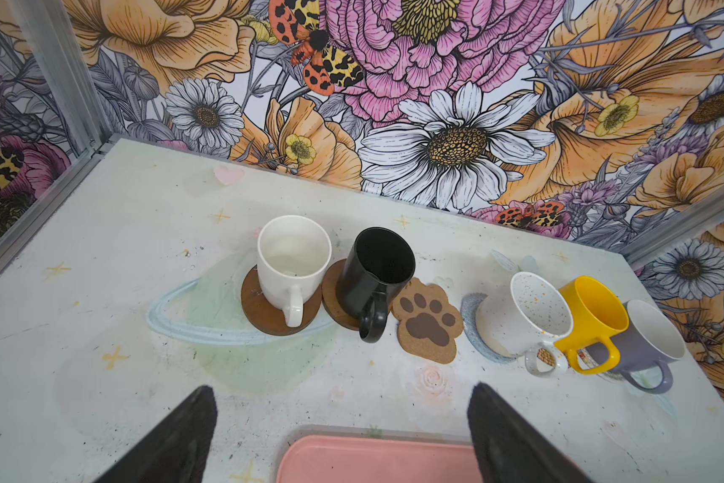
The off-center distance of the brown coaster seen at (262, 314) from the gripper centerline is 0.102 m left.
Measured from the fingertips, the paw coaster seen at (431, 322) is 0.370 m away.
The lateral move that lines the hand up with the black cup is 0.057 m right.
The along-axis distance from the fingertips to the black cup works out to 0.288 m.
